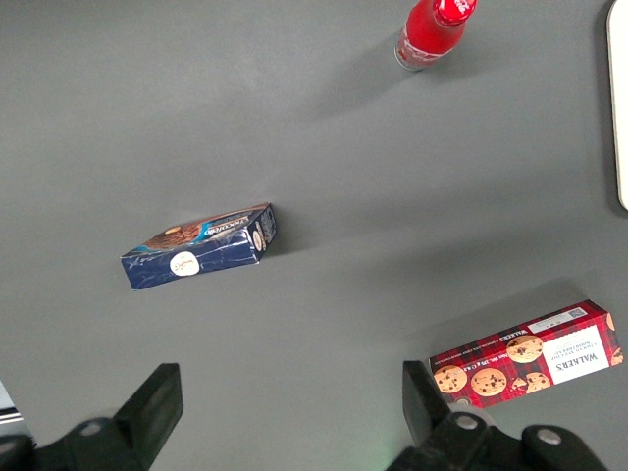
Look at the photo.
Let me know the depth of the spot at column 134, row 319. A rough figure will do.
~55 cm
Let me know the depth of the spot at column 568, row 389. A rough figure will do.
~55 cm
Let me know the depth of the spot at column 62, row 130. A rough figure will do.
~49 cm
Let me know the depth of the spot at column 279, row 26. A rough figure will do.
~44 cm
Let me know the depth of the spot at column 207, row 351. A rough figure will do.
~56 cm
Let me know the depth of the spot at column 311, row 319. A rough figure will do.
~54 cm
